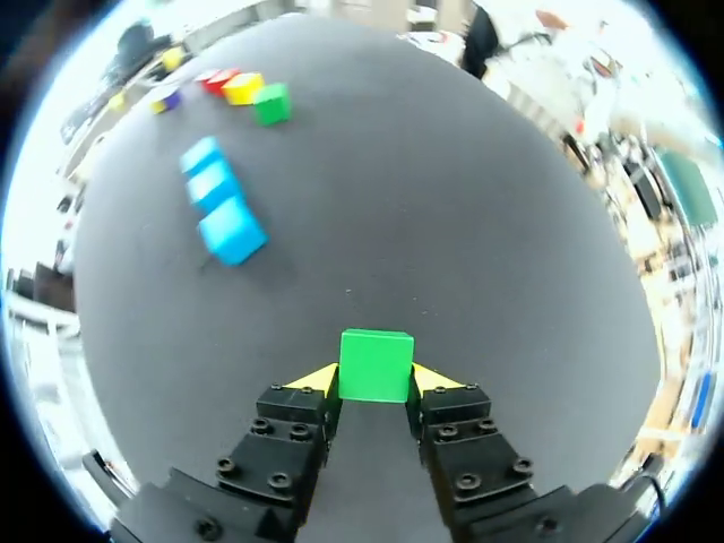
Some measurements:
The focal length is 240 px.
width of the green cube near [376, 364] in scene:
3.2 cm
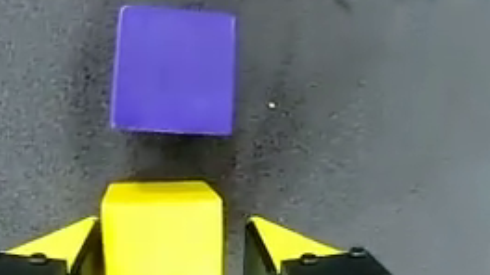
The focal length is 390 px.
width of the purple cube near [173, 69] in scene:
2.9 cm
